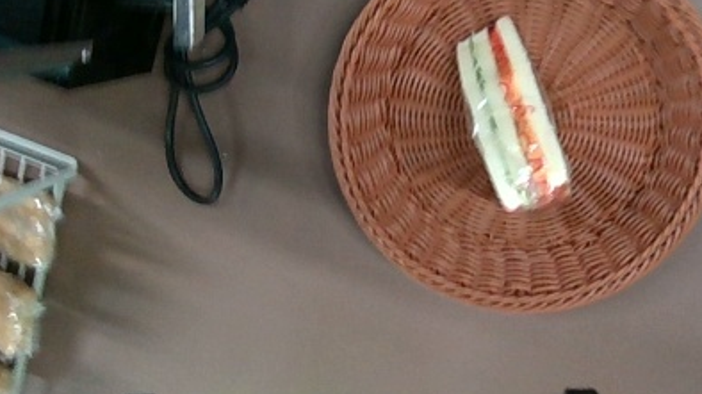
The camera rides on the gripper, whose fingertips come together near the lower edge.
Should the hand be moved left or right to match up with the basket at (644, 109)? Answer: Right.
Looking through the gripper camera, what's the vertical distance between the gripper's aim line and the basket? A rough figure will do. Answer: Offset is 4 centimeters up.
How far away from the viewer does the basket sit? A rough figure will do. Answer: Around 54 centimeters.
